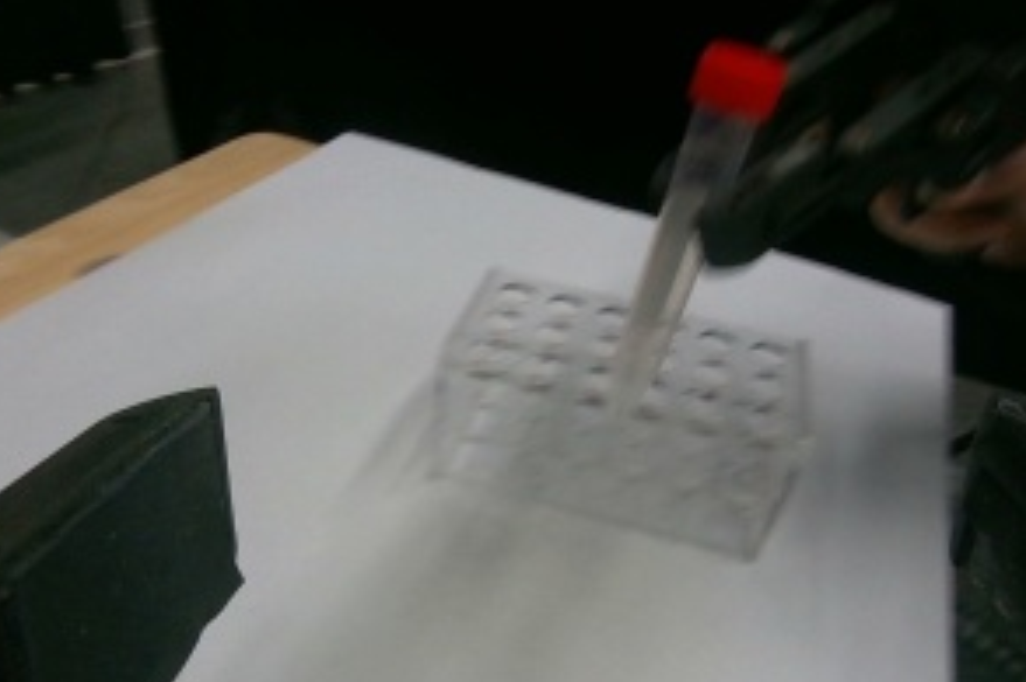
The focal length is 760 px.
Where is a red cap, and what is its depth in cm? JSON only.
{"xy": [740, 68], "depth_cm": 18.1}
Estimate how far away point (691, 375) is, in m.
0.330
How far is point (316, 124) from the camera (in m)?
1.473
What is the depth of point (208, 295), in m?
0.456
